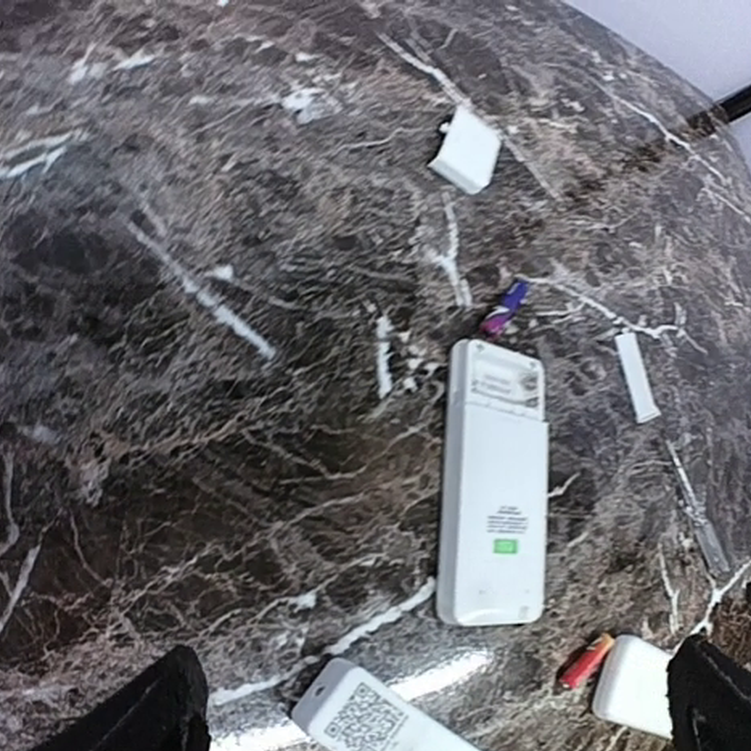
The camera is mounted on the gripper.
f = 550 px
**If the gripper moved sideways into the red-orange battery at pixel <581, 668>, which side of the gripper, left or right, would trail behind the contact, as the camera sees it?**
Left

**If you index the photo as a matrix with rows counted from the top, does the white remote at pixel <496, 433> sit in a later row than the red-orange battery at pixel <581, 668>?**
No

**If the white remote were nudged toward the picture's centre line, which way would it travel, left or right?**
Left

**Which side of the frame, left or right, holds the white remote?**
Right

